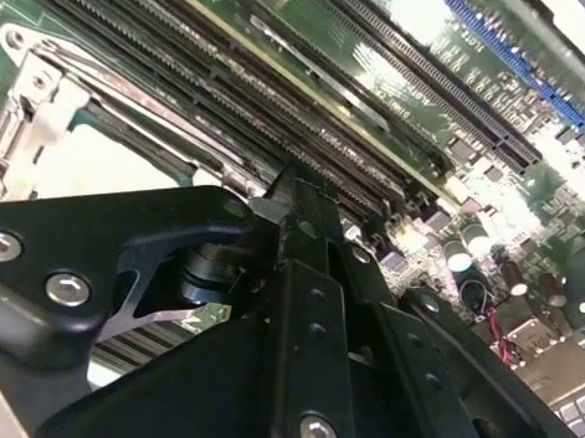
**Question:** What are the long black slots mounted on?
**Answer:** The long black slots are mounted on a green circuit board.

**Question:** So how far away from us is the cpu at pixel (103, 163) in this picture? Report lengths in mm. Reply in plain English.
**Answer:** That's 160 millimetres.

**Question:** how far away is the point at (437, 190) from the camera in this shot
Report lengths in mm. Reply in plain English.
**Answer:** 153 millimetres from the camera.

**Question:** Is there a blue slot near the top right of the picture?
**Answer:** Yes, there is.

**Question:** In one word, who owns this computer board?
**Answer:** Unknown

